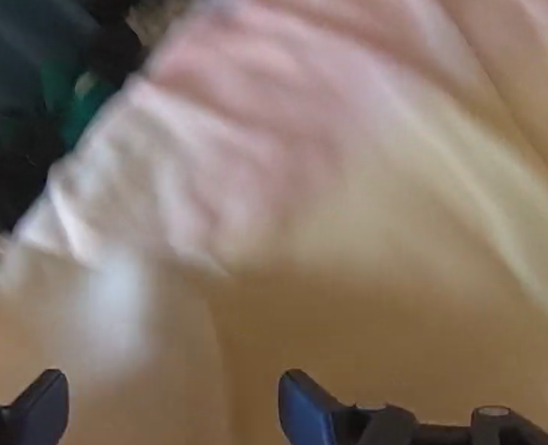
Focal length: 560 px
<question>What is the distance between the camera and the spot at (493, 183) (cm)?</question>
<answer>19 centimetres, roughly.</answer>
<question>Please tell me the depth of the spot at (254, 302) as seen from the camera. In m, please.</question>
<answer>Roughly 0.23 metres from the viewpoint.</answer>
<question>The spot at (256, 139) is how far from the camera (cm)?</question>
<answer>Maybe 30 centimetres.</answer>
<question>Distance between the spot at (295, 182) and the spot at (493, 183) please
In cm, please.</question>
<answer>roughly 10 centimetres</answer>
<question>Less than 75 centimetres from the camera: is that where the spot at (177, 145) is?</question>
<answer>yep</answer>
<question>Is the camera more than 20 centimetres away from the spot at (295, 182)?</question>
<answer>yep</answer>
